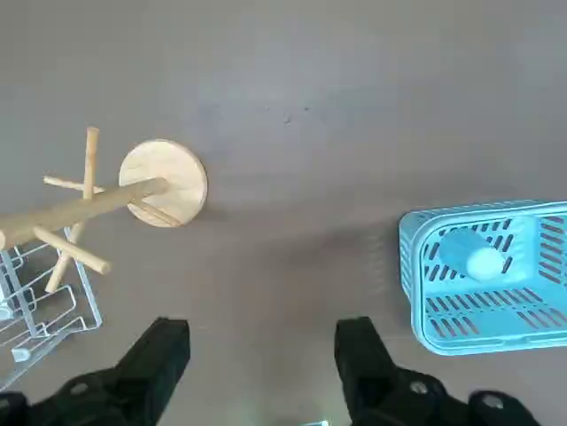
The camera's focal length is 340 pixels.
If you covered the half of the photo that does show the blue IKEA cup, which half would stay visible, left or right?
left

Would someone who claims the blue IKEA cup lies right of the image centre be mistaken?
no

